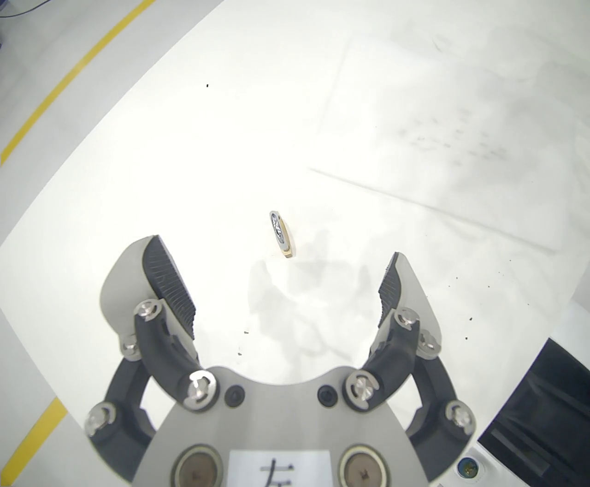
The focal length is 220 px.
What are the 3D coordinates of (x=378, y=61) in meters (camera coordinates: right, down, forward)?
(0.114, -0.230, 0.265)

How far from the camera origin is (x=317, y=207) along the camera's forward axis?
0.814 feet

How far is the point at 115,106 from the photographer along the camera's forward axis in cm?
28.7

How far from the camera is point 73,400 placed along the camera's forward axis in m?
0.24

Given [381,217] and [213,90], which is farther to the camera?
[213,90]

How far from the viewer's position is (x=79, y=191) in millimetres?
273

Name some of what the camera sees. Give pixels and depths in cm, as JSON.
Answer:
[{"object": "silver shackle", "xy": [281, 231], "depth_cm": 18.8}]

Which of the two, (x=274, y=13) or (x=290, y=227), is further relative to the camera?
(x=274, y=13)

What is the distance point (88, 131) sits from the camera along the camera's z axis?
29.9 centimetres

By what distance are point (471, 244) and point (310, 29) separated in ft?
1.10

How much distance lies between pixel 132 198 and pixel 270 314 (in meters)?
0.22

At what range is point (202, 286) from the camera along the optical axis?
24.6cm

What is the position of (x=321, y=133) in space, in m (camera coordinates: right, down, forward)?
(0.040, -0.131, 0.258)

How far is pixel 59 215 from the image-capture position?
27.1 centimetres

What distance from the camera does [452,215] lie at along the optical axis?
237mm

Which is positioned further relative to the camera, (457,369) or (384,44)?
(384,44)

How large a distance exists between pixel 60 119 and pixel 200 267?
33.7 cm

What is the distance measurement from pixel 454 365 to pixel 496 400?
0.06 metres
